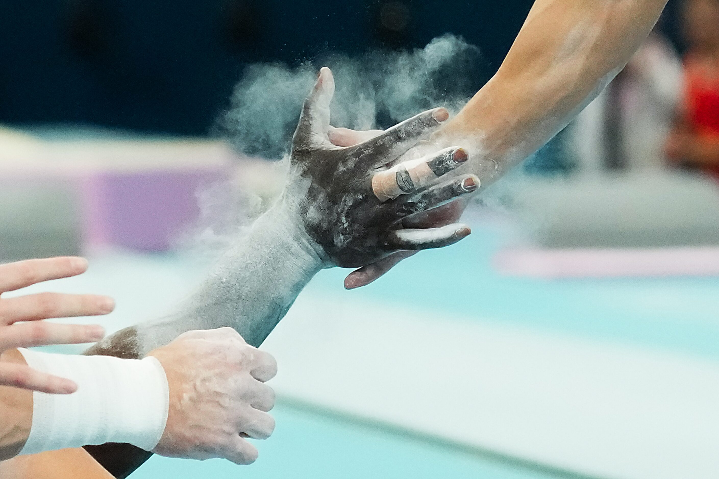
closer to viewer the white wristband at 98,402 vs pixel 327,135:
white wristband at 98,402
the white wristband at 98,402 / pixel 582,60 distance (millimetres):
459
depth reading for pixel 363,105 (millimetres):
1184
